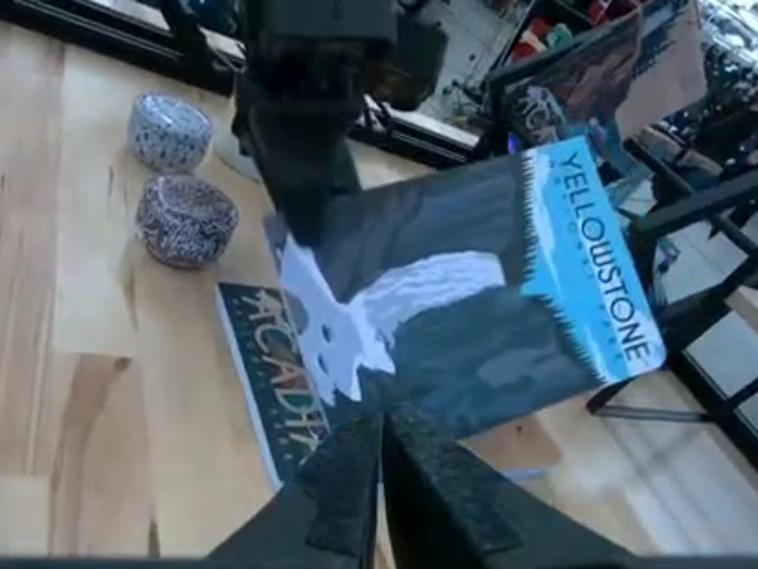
Ignore everything else; how wide is the small glittery jar near (x=188, y=213)? I need it in millimeters. No need to be exact. Just the number.
59
What is the distance between the camera and the small glittery jar near (x=188, y=213)? I need it in millimeters. No need to be exact. Just the number.
364
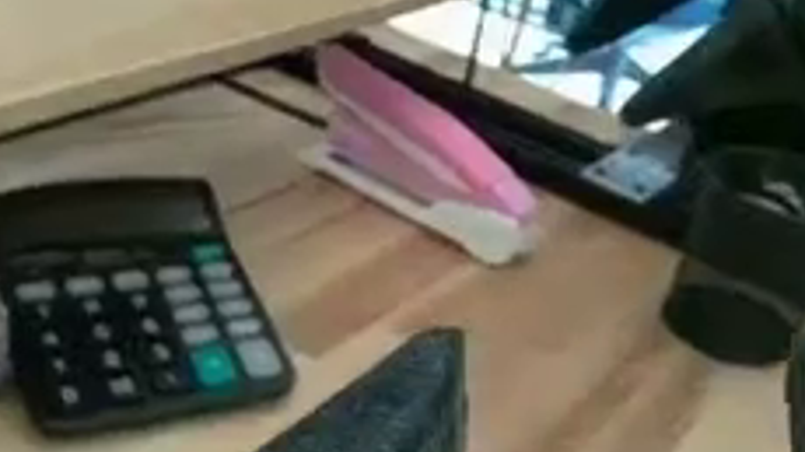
Ignore everything else; how wide is the dark grey calculator near (x=145, y=348)? I need it in millimeters. No need to be exact. Just the number.
111
What is the distance between the camera and the dark grey calculator near (x=145, y=348)? I need it in millimeters. No need to be exact. Just the number.
519
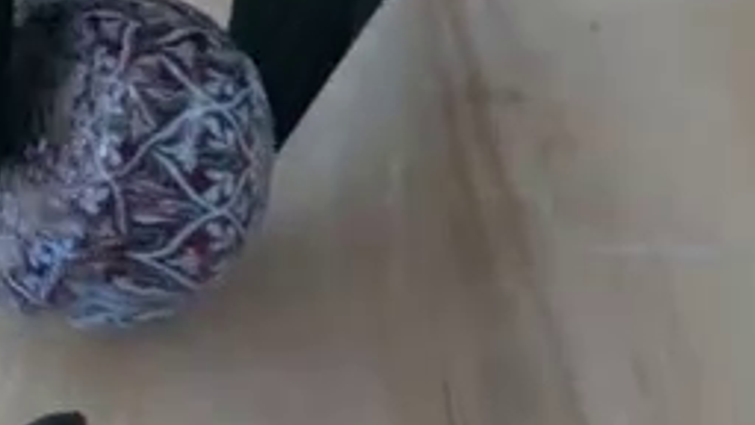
What is the distance between the camera and the small glittery jar near (x=95, y=237)? I need it in millimeters. No need to be exact. Just the number.
145
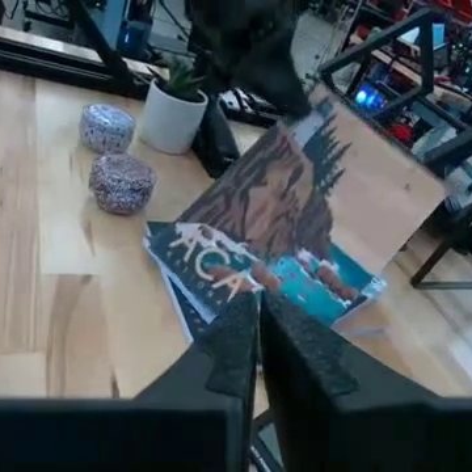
What is the distance between the camera and the small glittery jar near (x=123, y=177)? I need it in millimeters. No need to be exact. Just the number.
398
